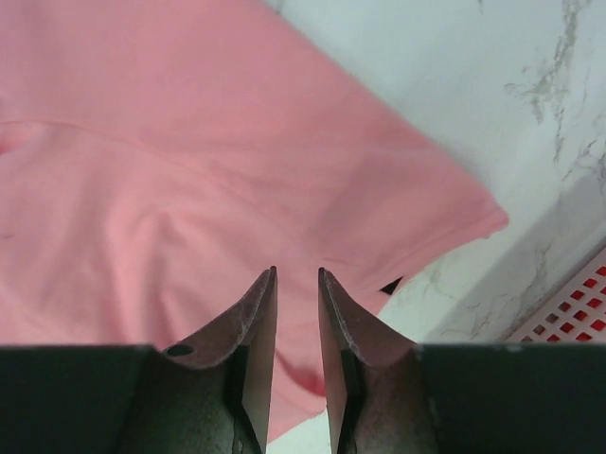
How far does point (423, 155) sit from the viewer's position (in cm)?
20.6

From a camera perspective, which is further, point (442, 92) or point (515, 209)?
point (515, 209)

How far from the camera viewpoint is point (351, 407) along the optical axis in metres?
0.056

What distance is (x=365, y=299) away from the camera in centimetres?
23.1

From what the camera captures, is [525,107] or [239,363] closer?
[239,363]

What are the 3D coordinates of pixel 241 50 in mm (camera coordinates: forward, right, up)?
(176, -28, 85)

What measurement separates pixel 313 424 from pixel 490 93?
24.0 centimetres

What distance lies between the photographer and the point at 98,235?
0.192m

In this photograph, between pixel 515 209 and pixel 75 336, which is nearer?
pixel 75 336

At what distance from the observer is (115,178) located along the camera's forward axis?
0.606 ft

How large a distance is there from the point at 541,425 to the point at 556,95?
23.7 centimetres

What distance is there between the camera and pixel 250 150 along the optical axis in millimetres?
191

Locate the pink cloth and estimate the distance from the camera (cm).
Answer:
[189,170], 19.0 cm

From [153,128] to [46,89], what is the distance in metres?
0.049

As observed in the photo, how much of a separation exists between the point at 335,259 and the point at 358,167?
5.5 cm

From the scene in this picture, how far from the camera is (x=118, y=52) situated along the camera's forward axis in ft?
0.553

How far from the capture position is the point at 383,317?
23.8 cm

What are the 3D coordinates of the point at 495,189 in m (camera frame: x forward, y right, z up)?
(0.222, 0.117, 0.023)
